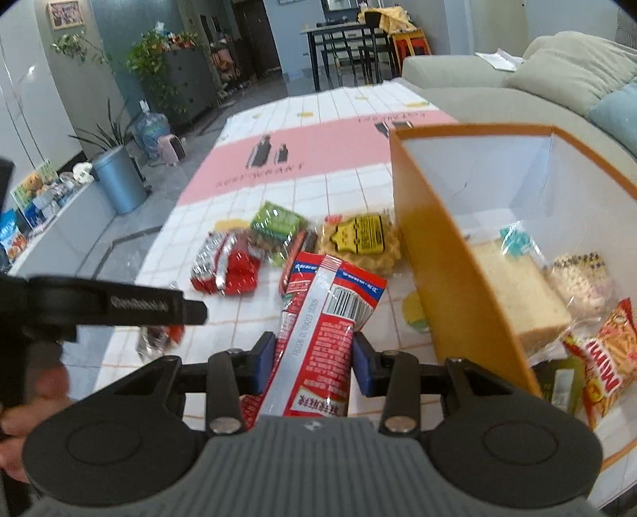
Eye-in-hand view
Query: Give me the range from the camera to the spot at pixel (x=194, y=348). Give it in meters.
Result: ~0.256 m
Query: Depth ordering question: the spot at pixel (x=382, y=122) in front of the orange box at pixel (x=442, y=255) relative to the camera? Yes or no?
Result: no
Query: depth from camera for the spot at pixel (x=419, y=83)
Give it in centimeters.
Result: ~87.6 cm
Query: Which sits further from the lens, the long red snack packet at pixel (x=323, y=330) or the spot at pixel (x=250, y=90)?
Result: the spot at pixel (x=250, y=90)
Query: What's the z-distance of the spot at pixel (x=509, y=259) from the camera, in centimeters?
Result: ~21.3 cm
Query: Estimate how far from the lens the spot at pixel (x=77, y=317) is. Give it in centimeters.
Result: ~8.6 cm
